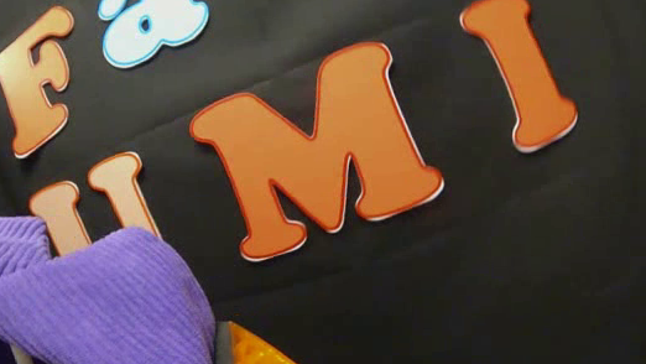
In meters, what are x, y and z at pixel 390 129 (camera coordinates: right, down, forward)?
(0.120, -0.099, 0.675)

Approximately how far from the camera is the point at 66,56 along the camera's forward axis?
28.62 inches

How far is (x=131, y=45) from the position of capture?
2.355 feet

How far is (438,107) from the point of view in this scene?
0.669m

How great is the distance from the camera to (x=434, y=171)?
2.206ft

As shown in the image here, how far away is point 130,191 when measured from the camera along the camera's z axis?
2.340 ft

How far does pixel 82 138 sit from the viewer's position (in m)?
0.723

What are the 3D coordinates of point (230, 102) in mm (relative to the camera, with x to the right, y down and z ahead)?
(-165, -166, 694)

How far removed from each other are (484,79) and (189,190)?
0.596m

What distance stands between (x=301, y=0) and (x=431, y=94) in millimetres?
313

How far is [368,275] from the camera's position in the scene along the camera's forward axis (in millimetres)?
690

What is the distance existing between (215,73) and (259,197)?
27.7 centimetres

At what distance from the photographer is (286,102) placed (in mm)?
687

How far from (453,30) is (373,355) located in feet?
2.277

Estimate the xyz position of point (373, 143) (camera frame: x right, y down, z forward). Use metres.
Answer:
(0.089, -0.074, 0.678)

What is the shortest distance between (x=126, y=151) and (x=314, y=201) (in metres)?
0.390

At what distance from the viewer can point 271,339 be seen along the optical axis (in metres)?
0.708

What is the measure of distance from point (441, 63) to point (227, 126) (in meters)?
0.416
